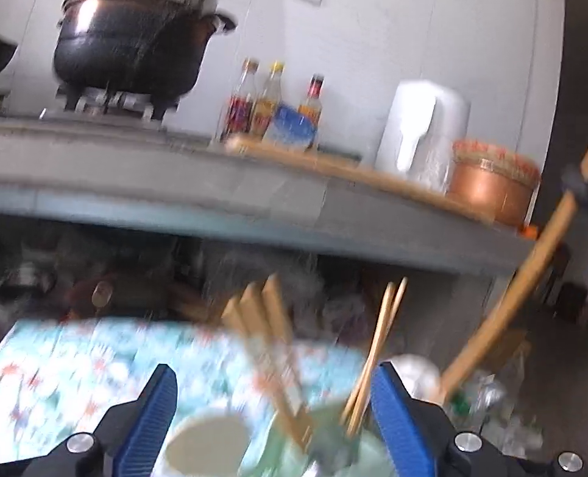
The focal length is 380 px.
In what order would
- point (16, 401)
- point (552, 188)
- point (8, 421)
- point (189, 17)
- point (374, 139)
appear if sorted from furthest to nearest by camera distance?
point (552, 188), point (374, 139), point (189, 17), point (16, 401), point (8, 421)

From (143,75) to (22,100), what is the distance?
21.50 inches

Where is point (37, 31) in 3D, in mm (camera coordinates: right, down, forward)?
(-652, -568, 697)

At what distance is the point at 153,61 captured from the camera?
1.614 feet

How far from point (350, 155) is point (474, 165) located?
13.32 inches

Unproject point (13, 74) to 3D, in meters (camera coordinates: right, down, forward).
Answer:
(-0.717, -0.458, 0.706)

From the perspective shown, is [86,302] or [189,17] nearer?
[189,17]

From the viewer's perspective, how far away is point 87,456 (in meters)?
0.061

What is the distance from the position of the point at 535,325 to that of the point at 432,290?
3.179m

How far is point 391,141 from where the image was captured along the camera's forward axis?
0.944 meters

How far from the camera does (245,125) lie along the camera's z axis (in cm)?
92.7

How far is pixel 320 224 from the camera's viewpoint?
0.497 metres

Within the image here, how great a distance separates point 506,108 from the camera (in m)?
1.290

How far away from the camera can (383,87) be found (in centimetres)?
108.0

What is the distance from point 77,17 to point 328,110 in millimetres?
736

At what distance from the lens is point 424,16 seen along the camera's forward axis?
105.9cm

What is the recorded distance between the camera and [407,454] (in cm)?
7.7

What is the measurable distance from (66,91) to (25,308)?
0.399m

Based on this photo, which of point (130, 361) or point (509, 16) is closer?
point (130, 361)

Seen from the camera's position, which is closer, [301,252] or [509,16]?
[301,252]

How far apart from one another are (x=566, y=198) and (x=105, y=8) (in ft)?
1.977

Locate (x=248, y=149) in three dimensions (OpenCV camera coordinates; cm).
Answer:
(-5.4, -11.0, 44.8)

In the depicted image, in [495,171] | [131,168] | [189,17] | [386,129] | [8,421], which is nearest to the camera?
[8,421]
